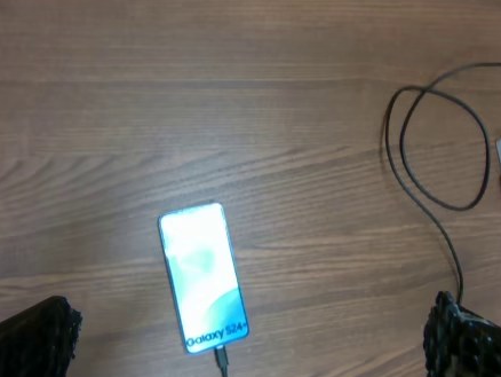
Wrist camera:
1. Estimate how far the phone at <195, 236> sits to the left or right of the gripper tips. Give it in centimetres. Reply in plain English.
In the left-right direction, the phone at <195, 236> is displaced from the claw by 7.1 centimetres to the left.
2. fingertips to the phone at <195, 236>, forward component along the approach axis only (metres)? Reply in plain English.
To be level with the phone at <195, 236>, the gripper must still advance 0.290 metres.
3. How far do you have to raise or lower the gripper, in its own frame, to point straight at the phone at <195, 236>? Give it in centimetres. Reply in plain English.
In the gripper's own frame, the vertical correction needed to align with the phone at <195, 236> is 16.9 centimetres down.
